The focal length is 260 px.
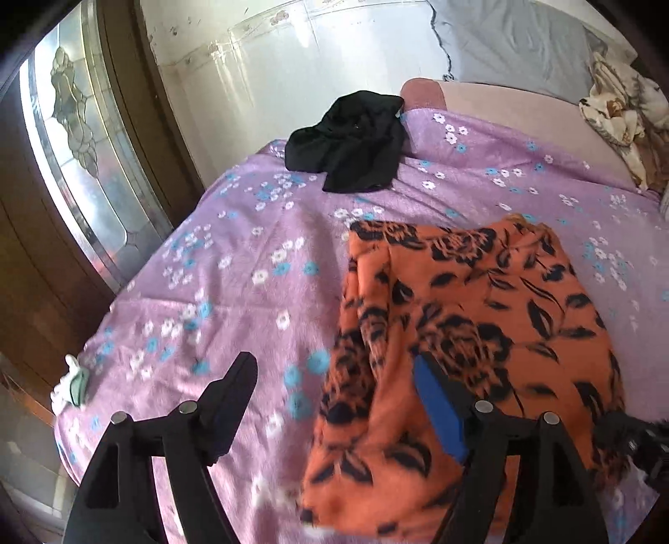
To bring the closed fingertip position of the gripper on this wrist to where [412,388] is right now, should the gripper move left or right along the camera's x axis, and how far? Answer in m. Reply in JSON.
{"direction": "right", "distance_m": 0.043}

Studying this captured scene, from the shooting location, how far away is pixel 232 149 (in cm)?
89.5

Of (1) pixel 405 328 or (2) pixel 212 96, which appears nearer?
(1) pixel 405 328

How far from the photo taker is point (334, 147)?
437 mm

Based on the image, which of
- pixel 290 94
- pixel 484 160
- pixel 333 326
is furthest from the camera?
pixel 290 94

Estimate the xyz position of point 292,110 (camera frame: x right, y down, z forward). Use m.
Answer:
(-0.145, -0.624, 0.739)

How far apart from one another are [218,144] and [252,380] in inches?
43.69

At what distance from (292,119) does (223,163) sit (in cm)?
38.3

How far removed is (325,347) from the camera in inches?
8.31

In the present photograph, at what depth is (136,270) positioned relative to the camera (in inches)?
27.14

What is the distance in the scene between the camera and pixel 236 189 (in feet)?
1.81

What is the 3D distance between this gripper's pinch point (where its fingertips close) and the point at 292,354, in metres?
0.09

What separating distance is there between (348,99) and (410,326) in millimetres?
623

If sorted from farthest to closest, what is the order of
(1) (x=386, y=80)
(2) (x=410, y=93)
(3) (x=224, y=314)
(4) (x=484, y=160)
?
(1) (x=386, y=80), (2) (x=410, y=93), (4) (x=484, y=160), (3) (x=224, y=314)

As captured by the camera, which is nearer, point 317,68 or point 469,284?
point 469,284

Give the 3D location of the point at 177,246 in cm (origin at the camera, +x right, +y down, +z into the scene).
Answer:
(-30.9, -8.1, 43.6)

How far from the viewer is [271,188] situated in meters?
0.51

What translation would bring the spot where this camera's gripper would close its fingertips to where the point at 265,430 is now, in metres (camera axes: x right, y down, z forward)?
(-0.050, 0.071, 0.033)

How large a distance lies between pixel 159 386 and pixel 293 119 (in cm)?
89.7

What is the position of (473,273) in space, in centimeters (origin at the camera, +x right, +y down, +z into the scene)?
(11.9, -1.2, 19.7)

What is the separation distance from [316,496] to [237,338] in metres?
0.18

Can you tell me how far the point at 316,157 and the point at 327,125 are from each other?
0.598 ft

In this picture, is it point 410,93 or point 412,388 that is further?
point 410,93

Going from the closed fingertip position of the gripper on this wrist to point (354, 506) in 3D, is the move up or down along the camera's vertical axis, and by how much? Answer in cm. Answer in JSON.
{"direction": "down", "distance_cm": 6.8}

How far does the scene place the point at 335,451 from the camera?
12.1 centimetres

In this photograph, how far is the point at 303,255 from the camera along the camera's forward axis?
0.30 m

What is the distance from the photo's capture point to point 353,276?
222 millimetres
